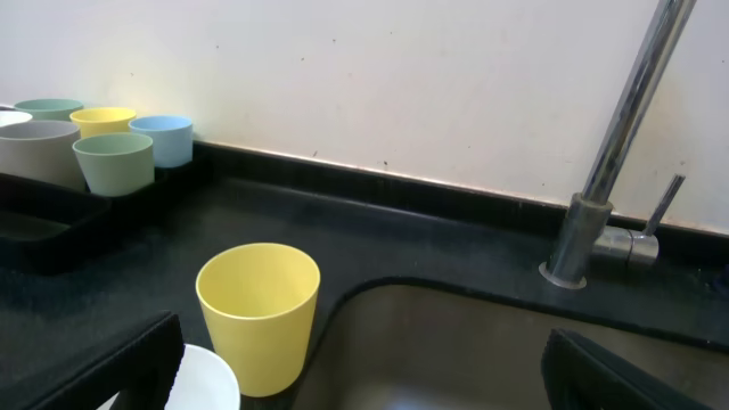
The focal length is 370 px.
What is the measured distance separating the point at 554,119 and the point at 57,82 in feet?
2.345

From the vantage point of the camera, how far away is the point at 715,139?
16.50 inches

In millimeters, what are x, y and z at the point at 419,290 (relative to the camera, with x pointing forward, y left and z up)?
(373, -57, -82)

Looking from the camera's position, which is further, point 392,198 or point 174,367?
point 392,198

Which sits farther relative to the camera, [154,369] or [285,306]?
[285,306]

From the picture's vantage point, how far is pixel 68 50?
543 mm

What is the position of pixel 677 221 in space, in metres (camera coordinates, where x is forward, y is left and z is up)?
(0.461, -0.392, -0.016)

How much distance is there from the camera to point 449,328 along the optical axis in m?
0.343

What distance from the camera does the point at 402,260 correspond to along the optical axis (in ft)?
1.316

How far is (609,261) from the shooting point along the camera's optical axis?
43.1 centimetres

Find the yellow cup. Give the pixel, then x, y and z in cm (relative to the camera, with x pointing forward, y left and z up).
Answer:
(259, 308), at (27.7, 7.7, -7.4)

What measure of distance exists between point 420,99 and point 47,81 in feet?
1.882

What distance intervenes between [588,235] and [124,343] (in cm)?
39.3

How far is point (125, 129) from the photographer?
48.5 cm

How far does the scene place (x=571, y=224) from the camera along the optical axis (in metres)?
0.369

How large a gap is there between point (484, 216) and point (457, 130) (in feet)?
0.387

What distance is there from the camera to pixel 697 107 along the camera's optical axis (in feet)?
1.345

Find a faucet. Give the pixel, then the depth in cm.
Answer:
(616, 171), 34.6 cm
